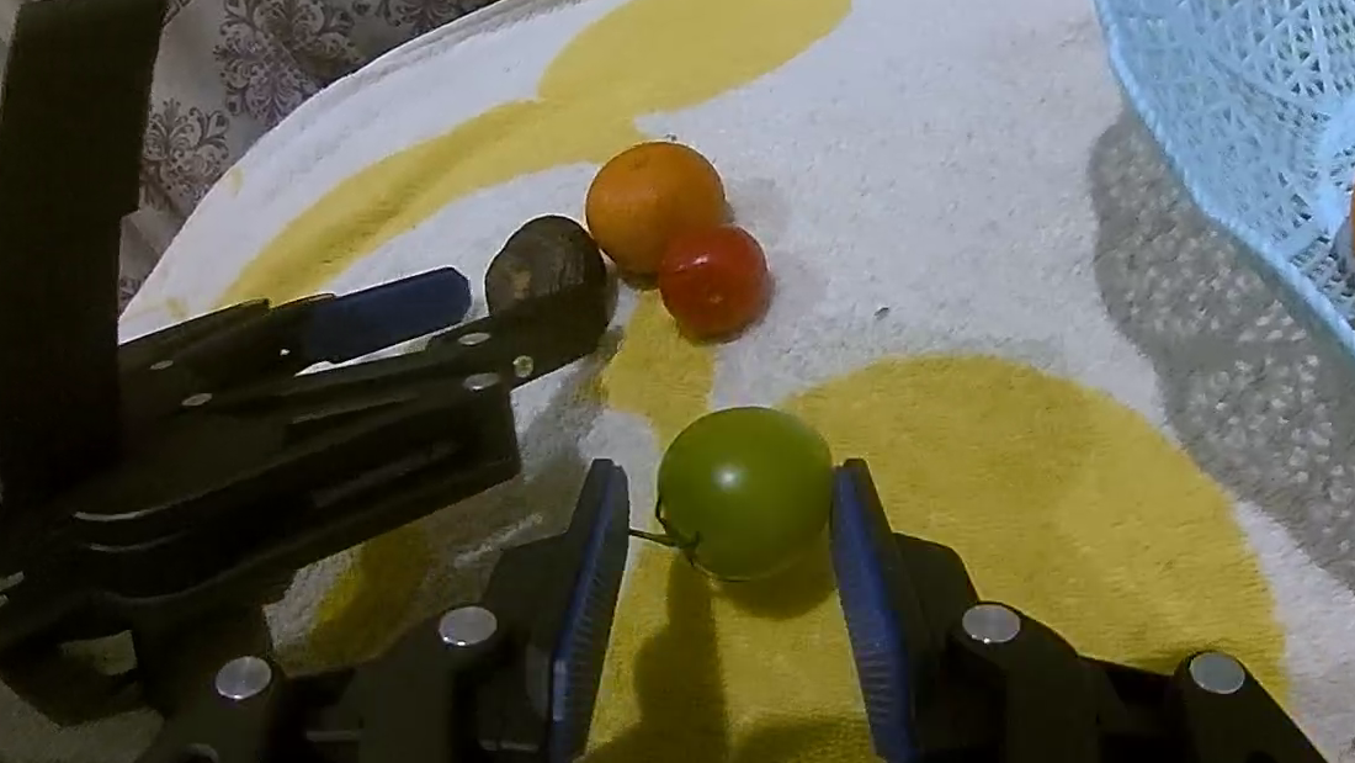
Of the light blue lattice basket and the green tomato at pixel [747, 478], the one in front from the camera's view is the green tomato.
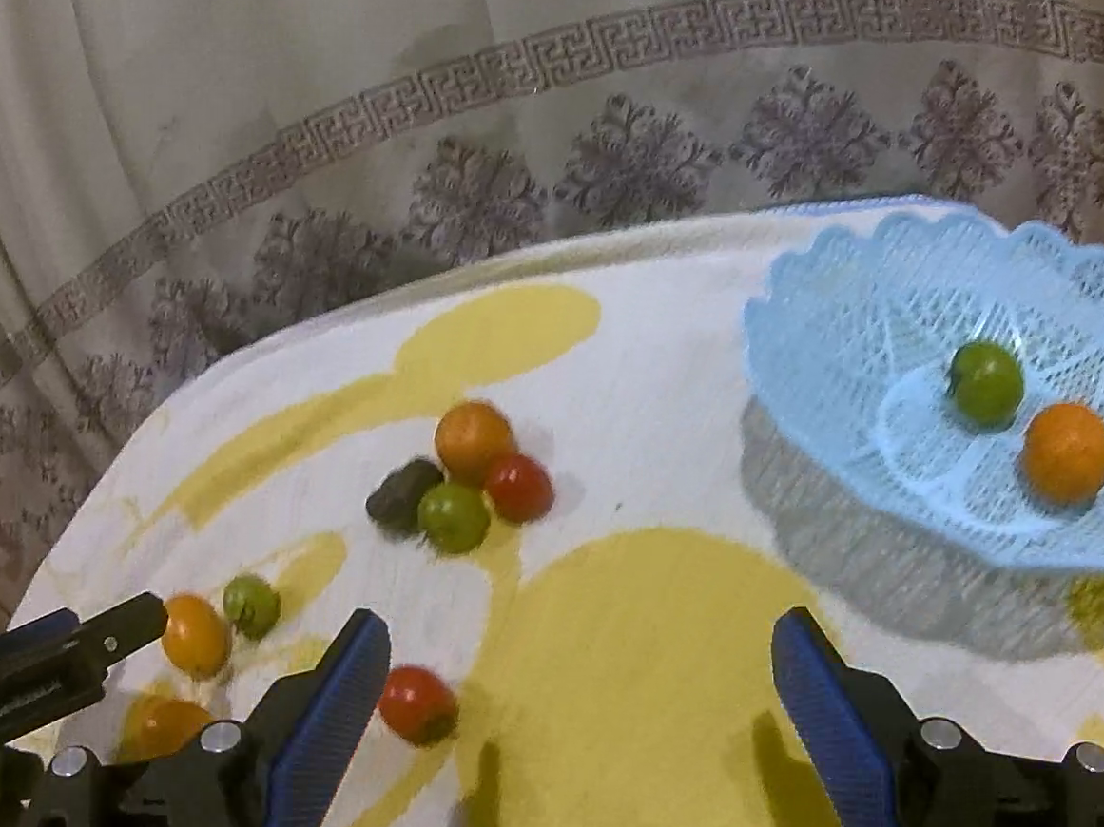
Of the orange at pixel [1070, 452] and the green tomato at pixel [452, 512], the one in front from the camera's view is the orange.
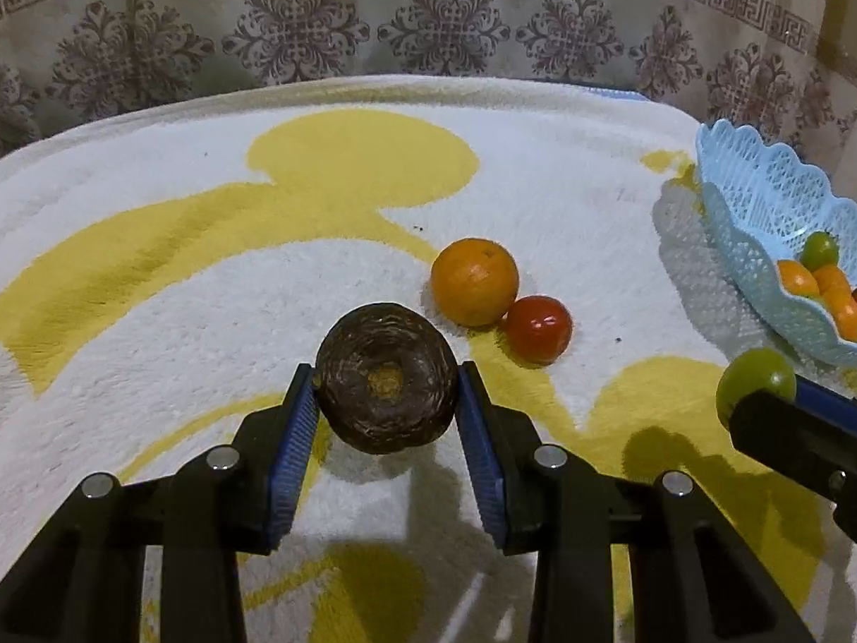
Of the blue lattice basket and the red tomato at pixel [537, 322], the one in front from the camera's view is the red tomato.
